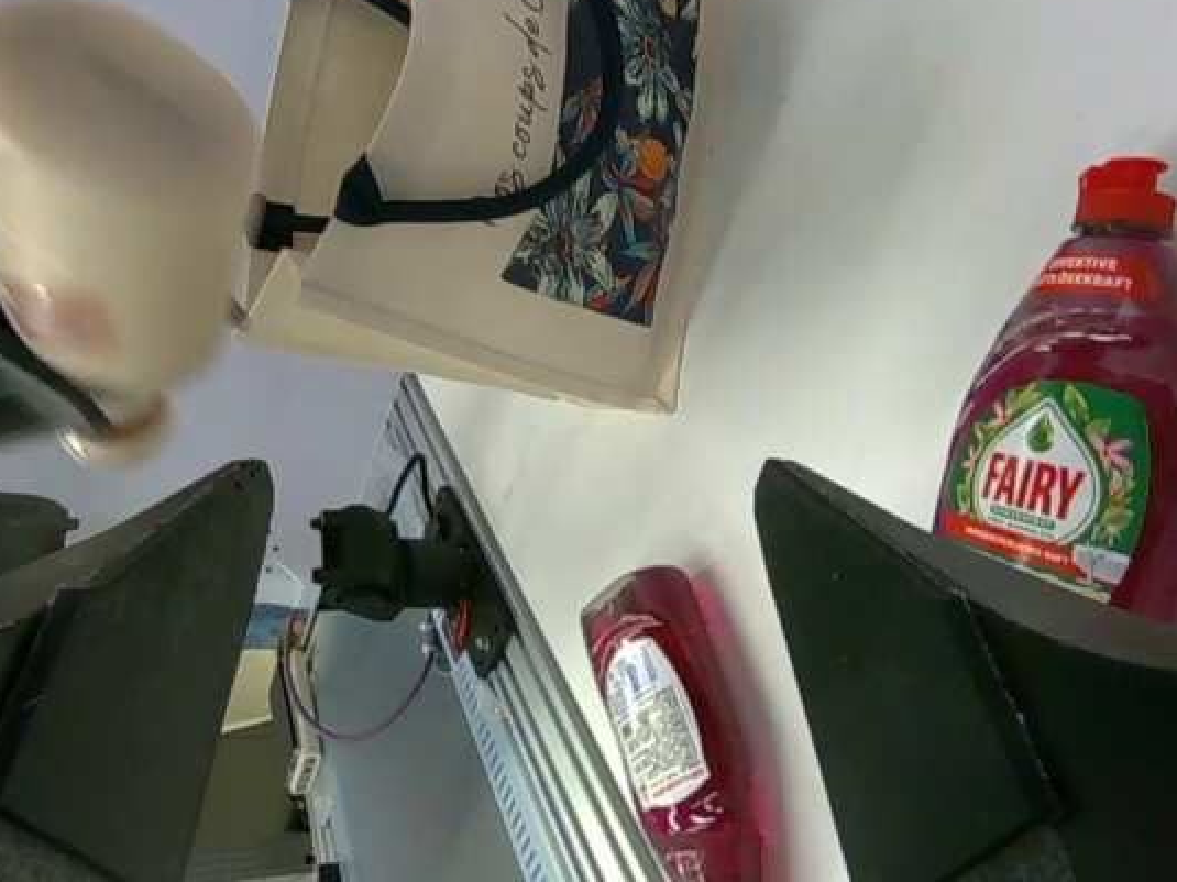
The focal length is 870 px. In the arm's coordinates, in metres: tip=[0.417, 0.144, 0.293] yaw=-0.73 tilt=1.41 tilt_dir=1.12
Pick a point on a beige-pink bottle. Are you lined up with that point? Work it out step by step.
Beige-pink bottle: pixel (108, 146)
Going straight down, the gripper lands: right of the image
Offset right in the image ≈ -0.093 m
Offset up in the image ≈ 0.103 m
Image right, in the arm's axes = (cos(yaw), sin(yaw)) = (cos(-0.73), sin(-0.73)) = (0.745, -0.667)
Image up, in the arm's axes = (-sin(yaw), cos(yaw)) = (0.667, 0.745)
Move = offset right × image right + offset up × image up = -0.093 × (0.745, -0.667) + 0.103 × (0.667, 0.745) = (-0.001, 0.139) m
Target = tip + move = (0.417, 0.144) + (-0.001, 0.139) = (0.416, 0.283) m
Length of the move = √((-0.001)² + 0.139²) = 0.139 m
Lined up (within 0.02 m)? 0.139 ≥ 0.02, so no
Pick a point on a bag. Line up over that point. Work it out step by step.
Bag: pixel (485, 146)
Going straight down, the gripper lands: right of the image
Offset right in the image ≈ -0.209 m
Offset up in the image ≈ 0.237 m
Image right, in the arm's axes = (cos(yaw), sin(yaw)) = (cos(-0.73), sin(-0.73)) = (0.745, -0.667)
Image up, in the arm's axes = (-sin(yaw), cos(yaw)) = (0.667, 0.745)
Move = offset right × image right + offset up × image up = -0.209 × (0.745, -0.667) + 0.237 × (0.667, 0.745) = (0.002, 0.316) m
Target = tip + move = (0.417, 0.144) + (0.002, 0.316) = (0.419, 0.460) m
Length of the move = √(0.002² + 0.316²) = 0.316 m
Lined up to begin with (within 0.02 m)? 0.316 ≥ 0.02, so no
